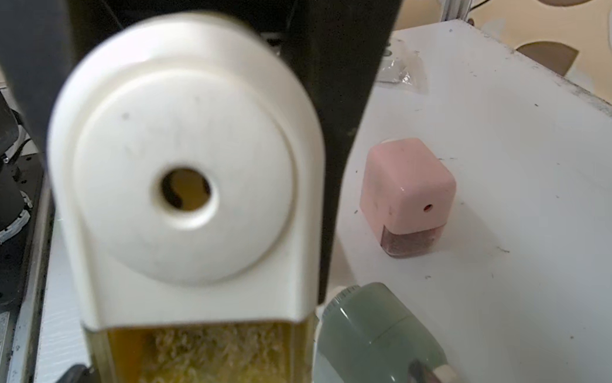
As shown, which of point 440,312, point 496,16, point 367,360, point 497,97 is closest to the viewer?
point 367,360

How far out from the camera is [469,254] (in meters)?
0.387

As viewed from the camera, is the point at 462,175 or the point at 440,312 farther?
the point at 462,175

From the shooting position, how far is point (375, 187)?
366 mm

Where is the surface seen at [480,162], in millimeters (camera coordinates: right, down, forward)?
(193, -32, 480)

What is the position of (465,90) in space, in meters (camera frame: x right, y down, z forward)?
(0.222, -0.137, 0.596)

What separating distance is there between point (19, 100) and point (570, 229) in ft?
1.511

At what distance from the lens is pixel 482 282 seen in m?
0.367

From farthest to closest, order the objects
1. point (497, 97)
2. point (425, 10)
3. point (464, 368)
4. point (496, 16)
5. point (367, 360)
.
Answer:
1. point (425, 10)
2. point (496, 16)
3. point (497, 97)
4. point (464, 368)
5. point (367, 360)

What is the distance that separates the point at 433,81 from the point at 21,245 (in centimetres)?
56.3

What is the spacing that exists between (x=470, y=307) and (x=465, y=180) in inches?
5.94

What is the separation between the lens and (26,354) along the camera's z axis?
0.950 ft

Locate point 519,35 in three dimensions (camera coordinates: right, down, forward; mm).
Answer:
(340, -238, 684)

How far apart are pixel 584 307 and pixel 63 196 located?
1.301 feet

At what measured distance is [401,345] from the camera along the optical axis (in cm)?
23.2

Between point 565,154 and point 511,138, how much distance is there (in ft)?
0.181

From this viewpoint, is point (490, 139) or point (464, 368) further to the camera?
point (490, 139)

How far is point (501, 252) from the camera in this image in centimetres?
39.1

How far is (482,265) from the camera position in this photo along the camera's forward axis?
0.379m

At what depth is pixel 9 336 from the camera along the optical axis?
29.6 cm

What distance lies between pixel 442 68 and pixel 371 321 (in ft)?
1.625

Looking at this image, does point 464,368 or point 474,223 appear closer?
point 464,368

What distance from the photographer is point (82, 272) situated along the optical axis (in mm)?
91
